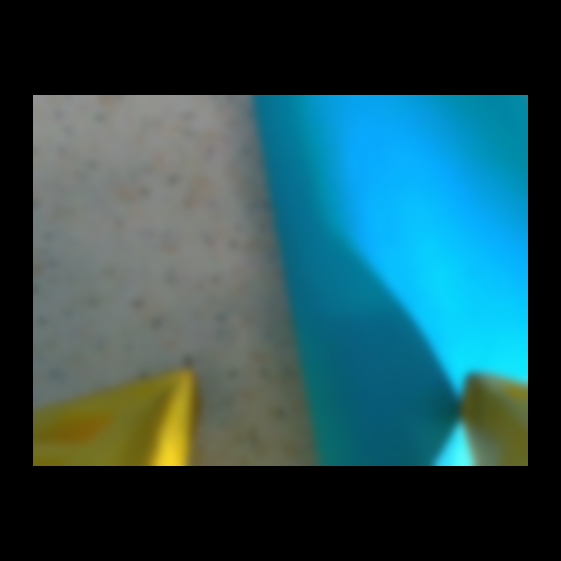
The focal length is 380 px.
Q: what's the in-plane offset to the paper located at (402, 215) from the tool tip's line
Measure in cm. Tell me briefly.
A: You'd go 1.9 cm to the right and 3.6 cm up.
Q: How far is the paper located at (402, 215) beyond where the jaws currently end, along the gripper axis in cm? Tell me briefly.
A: 2.6 cm or so.
